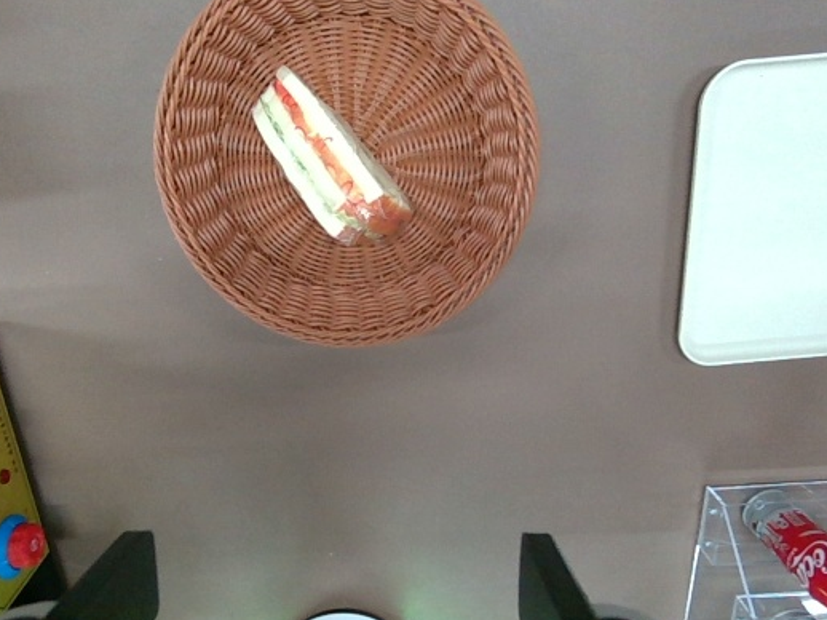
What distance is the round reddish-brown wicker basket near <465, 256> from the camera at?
51.9 centimetres.
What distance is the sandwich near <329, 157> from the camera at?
42.4 centimetres.
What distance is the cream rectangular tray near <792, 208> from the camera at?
53.9 centimetres.
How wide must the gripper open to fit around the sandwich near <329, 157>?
5.4 centimetres.
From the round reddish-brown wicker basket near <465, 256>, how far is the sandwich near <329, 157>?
15.1 centimetres.
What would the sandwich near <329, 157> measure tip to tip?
14.4 centimetres.
